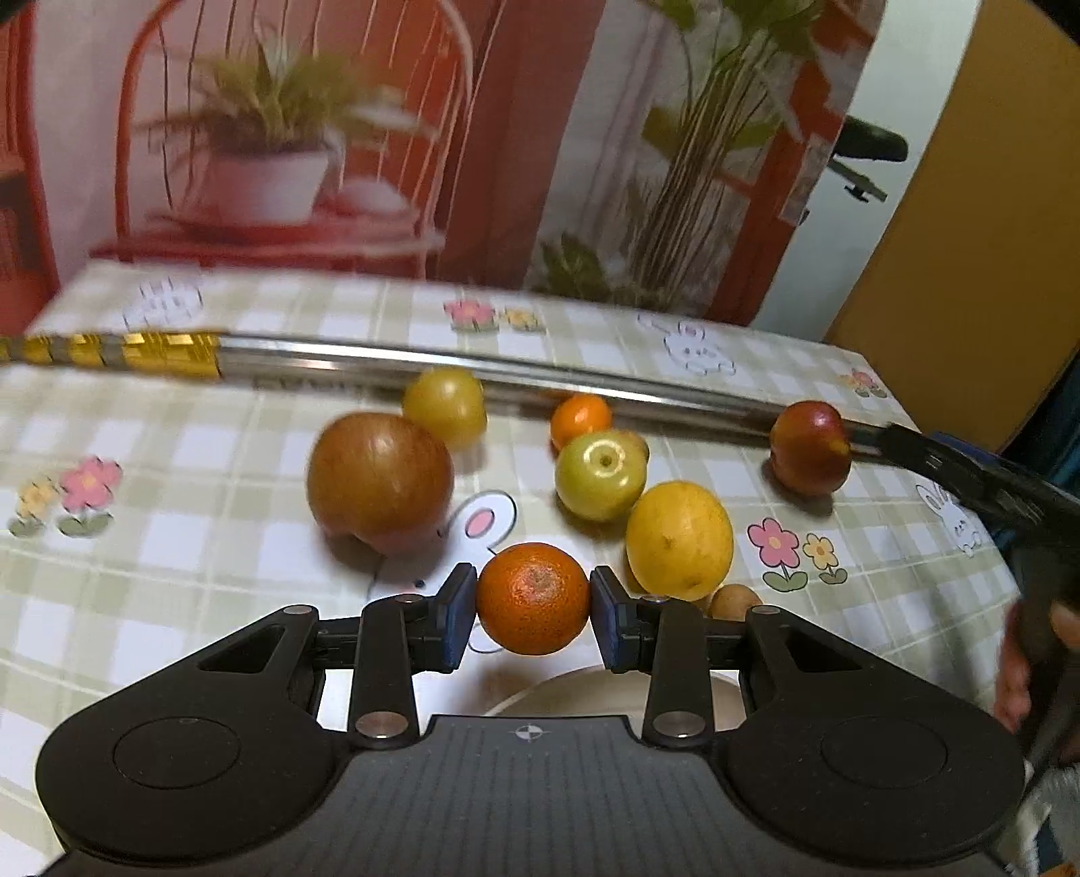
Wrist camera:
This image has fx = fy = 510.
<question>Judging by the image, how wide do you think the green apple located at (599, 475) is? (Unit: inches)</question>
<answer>1.8 in, roughly.</answer>
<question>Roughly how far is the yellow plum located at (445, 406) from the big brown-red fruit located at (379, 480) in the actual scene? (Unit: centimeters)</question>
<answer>roughly 7.0 cm</answer>
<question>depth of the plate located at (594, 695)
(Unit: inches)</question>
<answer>About 7.2 in from the camera.</answer>
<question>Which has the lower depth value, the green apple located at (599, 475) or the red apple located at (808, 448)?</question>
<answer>I'd say the green apple.</answer>
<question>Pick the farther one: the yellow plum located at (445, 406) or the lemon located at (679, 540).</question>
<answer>The yellow plum, it's more distant.</answer>
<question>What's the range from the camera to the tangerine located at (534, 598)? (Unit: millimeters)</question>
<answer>Estimated at 135 mm.</answer>
